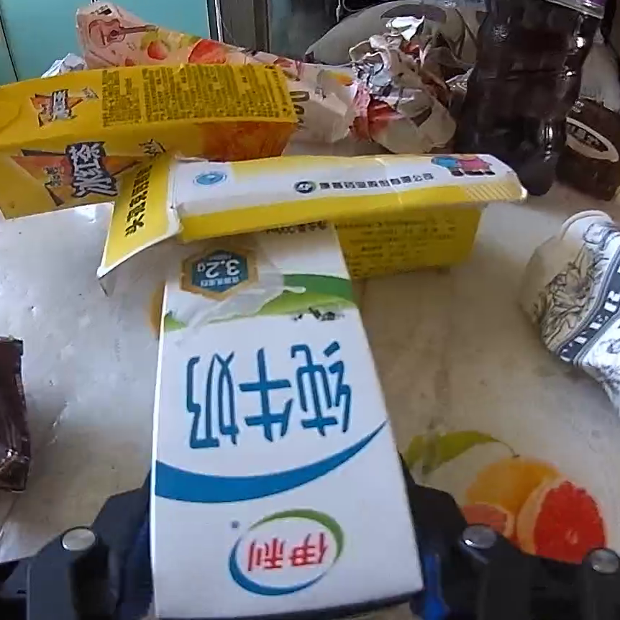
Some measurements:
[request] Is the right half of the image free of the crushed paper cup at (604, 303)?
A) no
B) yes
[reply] A
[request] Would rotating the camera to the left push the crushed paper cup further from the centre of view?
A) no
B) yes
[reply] B
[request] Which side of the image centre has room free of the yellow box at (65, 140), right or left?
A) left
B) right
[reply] B
